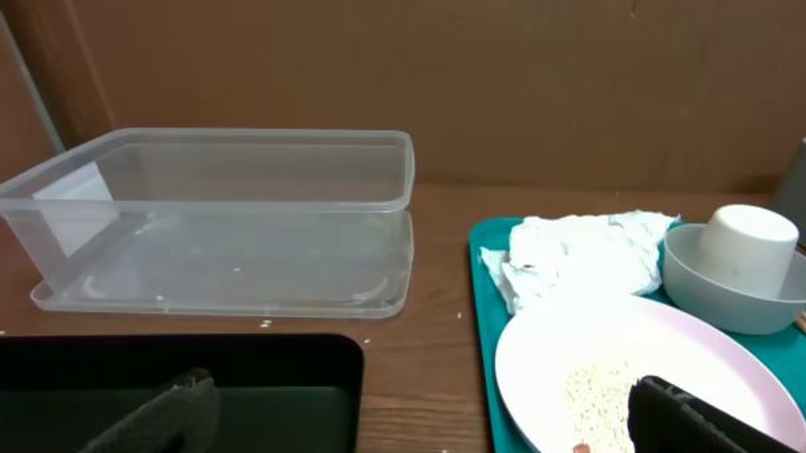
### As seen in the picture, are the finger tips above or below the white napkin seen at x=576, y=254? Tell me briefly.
In the picture, the finger tips are below the white napkin seen at x=576, y=254.

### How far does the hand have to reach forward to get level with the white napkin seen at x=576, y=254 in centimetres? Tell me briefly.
Approximately 27 cm.

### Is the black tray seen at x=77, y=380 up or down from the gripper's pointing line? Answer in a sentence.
The gripper should go down.

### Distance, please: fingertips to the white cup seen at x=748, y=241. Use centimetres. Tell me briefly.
34 cm away.

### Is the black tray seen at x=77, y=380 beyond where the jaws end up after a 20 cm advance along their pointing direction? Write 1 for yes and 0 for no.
0

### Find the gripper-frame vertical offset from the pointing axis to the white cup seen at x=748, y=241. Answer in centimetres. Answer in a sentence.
Go 7 cm down.

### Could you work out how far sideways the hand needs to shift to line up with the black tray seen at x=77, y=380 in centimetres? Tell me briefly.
From here, 23 cm left.

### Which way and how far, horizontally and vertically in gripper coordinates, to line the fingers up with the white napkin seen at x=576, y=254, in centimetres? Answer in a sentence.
Go 14 cm right and 11 cm down.

